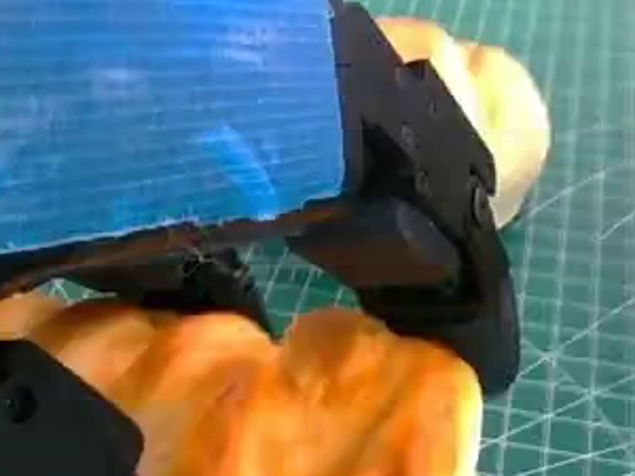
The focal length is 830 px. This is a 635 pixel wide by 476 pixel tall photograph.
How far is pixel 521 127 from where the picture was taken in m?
0.21

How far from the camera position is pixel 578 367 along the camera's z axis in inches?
7.69

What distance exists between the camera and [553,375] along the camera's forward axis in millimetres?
194

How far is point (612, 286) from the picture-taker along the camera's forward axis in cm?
21.6

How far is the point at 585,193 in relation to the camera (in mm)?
246

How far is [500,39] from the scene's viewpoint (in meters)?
0.32

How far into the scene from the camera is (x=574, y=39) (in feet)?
1.03

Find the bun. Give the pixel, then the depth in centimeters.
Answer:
(490,100), 21.4 centimeters

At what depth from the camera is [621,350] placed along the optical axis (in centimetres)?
19.9

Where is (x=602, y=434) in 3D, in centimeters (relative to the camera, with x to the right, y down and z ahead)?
(6.4, 4.4, 18.0)

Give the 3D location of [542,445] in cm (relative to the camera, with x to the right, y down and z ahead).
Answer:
(5.0, 4.6, 17.9)
